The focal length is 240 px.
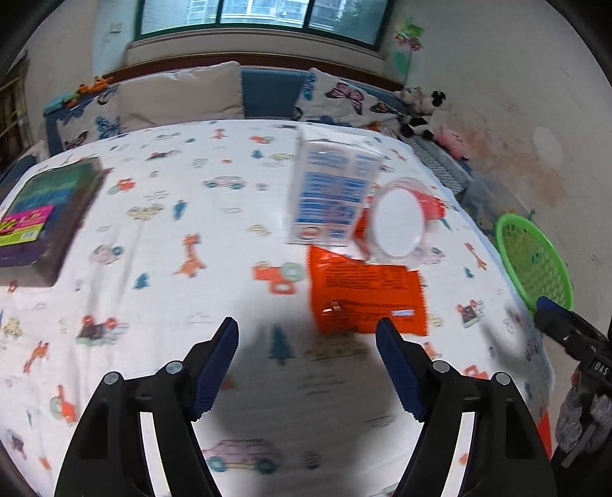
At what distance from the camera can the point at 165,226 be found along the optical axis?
0.710 feet

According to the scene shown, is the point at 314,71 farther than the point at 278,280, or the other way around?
the point at 314,71

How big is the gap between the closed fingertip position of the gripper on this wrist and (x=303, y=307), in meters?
0.059

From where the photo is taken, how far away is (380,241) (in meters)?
0.230

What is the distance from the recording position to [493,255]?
0.984ft

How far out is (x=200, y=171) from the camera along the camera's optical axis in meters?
0.282

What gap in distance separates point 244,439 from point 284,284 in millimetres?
128

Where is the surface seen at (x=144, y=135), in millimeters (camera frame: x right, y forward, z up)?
(-320, 340, 248)

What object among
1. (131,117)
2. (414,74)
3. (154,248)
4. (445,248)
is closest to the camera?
(154,248)

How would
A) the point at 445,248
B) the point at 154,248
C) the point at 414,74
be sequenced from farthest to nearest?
the point at 414,74
the point at 445,248
the point at 154,248

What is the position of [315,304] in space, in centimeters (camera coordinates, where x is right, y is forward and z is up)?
(0.8, 18.3, -3.5)

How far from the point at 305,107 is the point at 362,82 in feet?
2.069

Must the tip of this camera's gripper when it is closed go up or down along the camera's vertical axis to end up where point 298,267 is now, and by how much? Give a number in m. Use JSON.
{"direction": "up", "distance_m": 0.029}

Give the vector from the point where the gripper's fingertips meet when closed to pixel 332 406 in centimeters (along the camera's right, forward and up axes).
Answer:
(2.0, 1.3, -6.9)

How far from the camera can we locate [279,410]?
13.6 centimetres

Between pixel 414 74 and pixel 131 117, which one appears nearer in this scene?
pixel 131 117

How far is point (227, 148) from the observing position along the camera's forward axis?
33.3 cm

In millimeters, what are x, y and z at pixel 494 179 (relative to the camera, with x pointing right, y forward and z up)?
(951, 849, 409)

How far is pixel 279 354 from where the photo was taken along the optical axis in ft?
0.530

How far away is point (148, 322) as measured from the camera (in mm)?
153

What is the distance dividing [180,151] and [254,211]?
7.90 inches

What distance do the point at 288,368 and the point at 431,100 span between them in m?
1.457

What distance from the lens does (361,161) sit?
6.39 inches

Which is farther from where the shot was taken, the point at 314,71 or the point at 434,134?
the point at 434,134

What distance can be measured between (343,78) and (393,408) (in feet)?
5.042

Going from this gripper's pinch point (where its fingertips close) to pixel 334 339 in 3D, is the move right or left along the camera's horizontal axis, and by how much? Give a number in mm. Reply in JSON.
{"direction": "right", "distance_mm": 23}

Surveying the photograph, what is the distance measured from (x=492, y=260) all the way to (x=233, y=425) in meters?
0.401
